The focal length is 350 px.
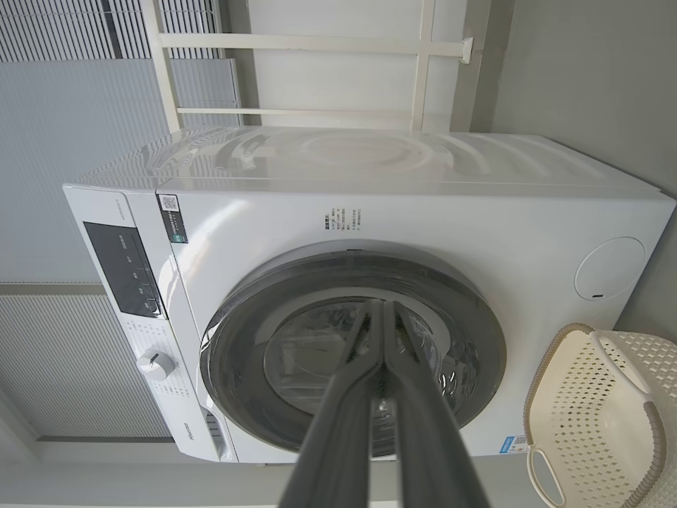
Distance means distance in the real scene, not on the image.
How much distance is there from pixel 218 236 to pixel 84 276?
1370 mm

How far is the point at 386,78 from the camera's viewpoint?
3.624 feet

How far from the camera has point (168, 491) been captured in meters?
1.696

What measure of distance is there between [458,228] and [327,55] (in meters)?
0.893

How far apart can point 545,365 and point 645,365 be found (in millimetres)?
164

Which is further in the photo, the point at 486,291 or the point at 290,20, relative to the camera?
the point at 290,20

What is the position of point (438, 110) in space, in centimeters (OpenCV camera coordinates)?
(33.4, -48.0, 112.7)

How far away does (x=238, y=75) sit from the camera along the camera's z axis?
1122 mm

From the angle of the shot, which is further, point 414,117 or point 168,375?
point 414,117

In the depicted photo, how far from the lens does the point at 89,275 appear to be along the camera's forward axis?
1484 mm

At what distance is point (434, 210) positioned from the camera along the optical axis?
16.77 inches

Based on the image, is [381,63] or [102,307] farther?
[102,307]

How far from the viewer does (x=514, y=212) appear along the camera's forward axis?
42.2 centimetres

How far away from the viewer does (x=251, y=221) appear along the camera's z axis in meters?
0.443

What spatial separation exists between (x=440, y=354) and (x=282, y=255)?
0.274 metres

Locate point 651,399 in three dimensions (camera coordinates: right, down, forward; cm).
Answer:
(33.4, 15.7, 33.0)

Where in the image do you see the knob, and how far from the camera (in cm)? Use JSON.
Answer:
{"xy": [155, 363], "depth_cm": 54.5}

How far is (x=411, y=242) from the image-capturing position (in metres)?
0.449
